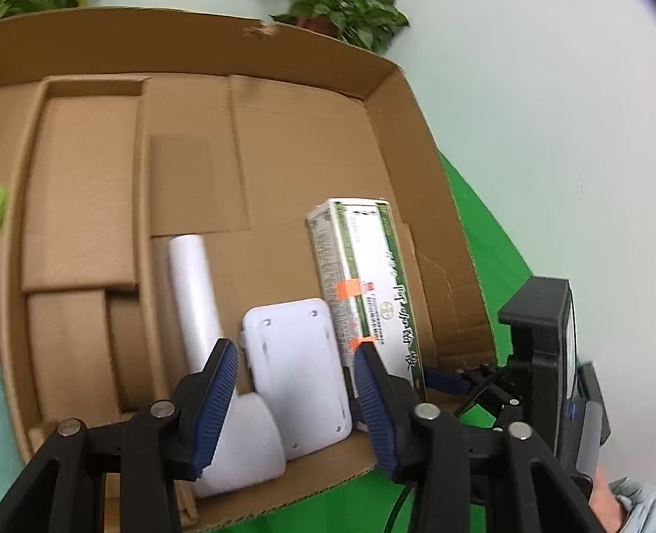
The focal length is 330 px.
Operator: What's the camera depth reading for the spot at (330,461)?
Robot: It's about 17.9 cm away.
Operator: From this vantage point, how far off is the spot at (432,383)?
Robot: Estimated at 23.9 cm.
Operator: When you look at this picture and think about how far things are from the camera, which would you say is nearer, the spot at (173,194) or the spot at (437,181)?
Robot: I'd say the spot at (173,194).
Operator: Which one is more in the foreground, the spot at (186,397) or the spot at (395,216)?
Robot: I'd say the spot at (186,397).
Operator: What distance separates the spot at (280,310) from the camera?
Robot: Somewhere near 20.0 cm.
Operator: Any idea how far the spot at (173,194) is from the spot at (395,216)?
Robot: It comes to 20.0 cm.
